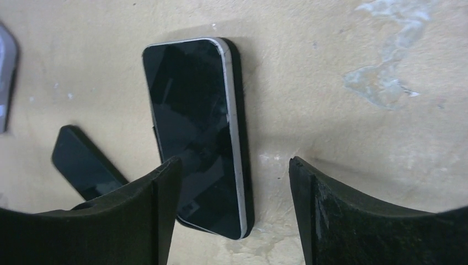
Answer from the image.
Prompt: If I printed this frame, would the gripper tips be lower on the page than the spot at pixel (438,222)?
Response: no

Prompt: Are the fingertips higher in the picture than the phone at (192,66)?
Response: no

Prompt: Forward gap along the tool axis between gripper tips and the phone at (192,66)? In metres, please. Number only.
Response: 0.047

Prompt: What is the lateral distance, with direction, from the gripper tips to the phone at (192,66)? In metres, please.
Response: left by 0.027

